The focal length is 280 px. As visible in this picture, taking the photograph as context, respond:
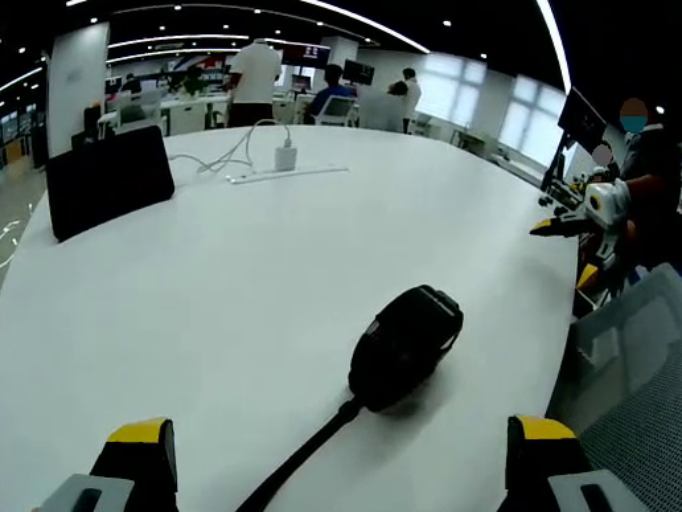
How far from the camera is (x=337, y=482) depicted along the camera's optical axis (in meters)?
0.137

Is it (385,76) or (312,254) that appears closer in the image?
(312,254)

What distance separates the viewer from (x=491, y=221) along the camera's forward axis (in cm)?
57.4

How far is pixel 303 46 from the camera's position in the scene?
290.3 cm

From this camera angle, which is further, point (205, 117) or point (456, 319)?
point (205, 117)

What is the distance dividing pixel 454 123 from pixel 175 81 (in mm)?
5543

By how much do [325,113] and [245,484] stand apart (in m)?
3.152

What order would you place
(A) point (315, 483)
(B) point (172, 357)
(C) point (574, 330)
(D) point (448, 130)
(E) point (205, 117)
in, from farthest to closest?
(D) point (448, 130), (E) point (205, 117), (C) point (574, 330), (B) point (172, 357), (A) point (315, 483)

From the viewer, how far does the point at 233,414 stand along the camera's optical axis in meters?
0.165

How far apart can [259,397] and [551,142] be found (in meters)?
5.709

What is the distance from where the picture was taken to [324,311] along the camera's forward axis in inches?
10.40

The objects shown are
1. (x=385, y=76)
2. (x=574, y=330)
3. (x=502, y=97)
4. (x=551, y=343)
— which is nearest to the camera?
(x=551, y=343)

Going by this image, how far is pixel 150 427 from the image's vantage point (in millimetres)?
68

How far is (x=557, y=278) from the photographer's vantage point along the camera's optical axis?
1.389 feet

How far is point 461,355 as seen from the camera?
0.244 m

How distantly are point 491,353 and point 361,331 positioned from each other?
14.2cm

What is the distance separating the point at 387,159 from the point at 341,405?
2.514ft

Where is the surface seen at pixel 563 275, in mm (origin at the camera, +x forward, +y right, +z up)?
(443, 457, -29)

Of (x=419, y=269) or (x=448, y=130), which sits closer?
(x=419, y=269)

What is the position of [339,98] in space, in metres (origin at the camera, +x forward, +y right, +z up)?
(2.688, -0.041, 1.701)

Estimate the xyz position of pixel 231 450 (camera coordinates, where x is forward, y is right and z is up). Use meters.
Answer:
(0.142, -0.075, -0.125)

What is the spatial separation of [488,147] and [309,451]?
5.494m

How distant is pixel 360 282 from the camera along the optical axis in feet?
1.012
